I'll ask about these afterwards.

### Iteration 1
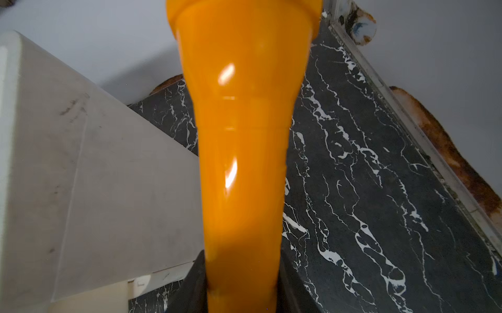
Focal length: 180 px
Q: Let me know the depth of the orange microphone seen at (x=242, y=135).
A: Roughly 0.057 m
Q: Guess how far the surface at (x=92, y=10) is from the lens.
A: Roughly 0.336 m
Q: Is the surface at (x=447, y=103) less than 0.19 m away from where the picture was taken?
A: No
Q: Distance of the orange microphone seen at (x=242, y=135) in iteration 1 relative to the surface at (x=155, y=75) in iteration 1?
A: Roughly 0.519 m
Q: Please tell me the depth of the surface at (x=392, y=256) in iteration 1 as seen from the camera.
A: Roughly 0.240 m

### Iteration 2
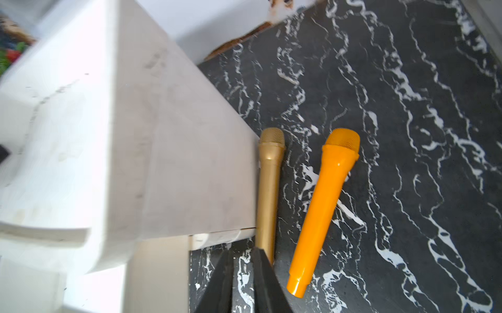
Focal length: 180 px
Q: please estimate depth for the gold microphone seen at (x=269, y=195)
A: Roughly 0.288 m
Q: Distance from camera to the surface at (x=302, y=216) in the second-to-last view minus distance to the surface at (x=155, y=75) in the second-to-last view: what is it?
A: Roughly -0.182 m

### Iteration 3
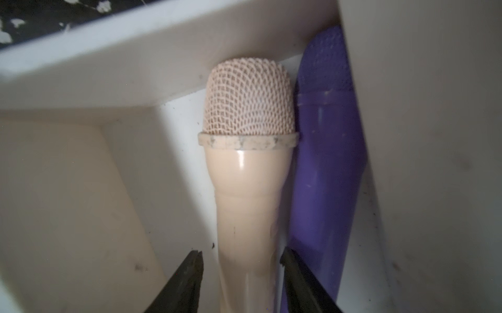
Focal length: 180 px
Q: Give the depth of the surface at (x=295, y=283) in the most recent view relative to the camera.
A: Roughly 0.071 m
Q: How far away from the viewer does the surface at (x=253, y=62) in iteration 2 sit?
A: Roughly 0.423 m
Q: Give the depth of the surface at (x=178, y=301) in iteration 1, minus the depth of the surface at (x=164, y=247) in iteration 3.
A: -0.062 m
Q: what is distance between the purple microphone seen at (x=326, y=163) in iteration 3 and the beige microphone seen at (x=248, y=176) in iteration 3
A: Roughly 0.038 m
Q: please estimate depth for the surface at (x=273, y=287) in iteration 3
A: Roughly 0.094 m
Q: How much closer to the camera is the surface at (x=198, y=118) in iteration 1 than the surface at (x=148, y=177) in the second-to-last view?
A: 0.064 m
